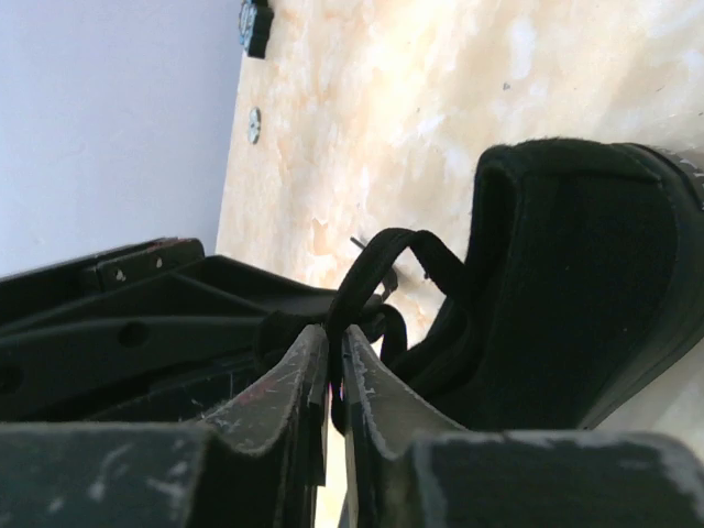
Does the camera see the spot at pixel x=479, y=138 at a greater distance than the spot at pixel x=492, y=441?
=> yes
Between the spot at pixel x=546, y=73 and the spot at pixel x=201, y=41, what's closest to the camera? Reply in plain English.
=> The spot at pixel x=546, y=73 is nearer.
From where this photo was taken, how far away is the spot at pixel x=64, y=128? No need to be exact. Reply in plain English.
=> Approximately 60 cm.
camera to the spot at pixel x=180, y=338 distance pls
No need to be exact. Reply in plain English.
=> Around 15 cm.
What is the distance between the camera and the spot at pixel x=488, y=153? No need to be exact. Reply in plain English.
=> 11 cm, roughly.
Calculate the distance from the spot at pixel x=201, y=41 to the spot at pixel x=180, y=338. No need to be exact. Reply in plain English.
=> Estimated: 57 cm.
